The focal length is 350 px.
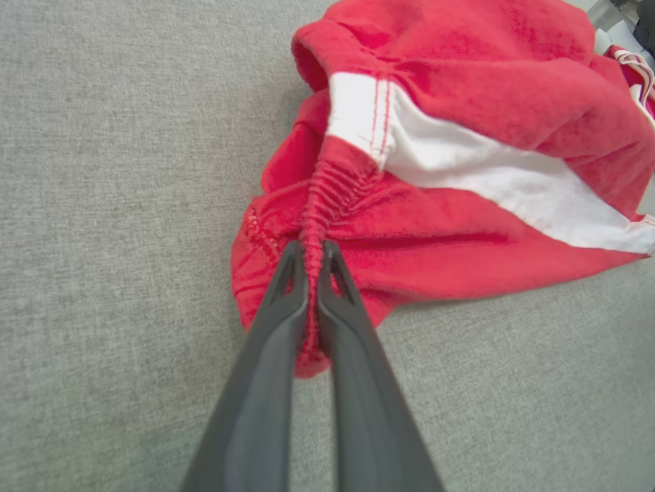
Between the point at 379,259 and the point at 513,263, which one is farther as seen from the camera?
the point at 513,263

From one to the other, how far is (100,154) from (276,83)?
9.7 cm

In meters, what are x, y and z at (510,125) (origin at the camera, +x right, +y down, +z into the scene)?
(0.071, -0.047, 0.138)

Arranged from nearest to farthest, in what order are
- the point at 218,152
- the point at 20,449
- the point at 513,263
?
the point at 20,449 < the point at 218,152 < the point at 513,263

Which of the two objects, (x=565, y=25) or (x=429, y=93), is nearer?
(x=429, y=93)

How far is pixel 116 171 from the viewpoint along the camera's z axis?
12.6 cm

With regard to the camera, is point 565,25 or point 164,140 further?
point 565,25

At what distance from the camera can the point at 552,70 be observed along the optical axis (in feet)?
0.49

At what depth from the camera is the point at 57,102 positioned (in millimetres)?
128

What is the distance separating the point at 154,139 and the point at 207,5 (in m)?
0.11

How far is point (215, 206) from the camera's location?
0.14 meters

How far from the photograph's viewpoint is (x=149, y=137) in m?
0.14

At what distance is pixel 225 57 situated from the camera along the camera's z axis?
0.18 m

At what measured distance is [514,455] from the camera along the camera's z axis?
0.515 ft

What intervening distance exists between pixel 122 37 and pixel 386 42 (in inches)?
4.88

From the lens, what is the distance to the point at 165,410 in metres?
0.10

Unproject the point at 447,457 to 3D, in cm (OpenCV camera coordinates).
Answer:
(4.7, 8.3, 14.2)

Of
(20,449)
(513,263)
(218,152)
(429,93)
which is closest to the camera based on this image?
(20,449)

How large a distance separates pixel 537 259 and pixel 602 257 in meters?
0.07

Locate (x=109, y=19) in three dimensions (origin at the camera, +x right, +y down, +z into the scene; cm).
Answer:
(-10.7, -11.2, 15.8)

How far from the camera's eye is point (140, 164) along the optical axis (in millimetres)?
131

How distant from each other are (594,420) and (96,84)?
0.946 feet

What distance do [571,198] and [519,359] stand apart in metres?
0.10
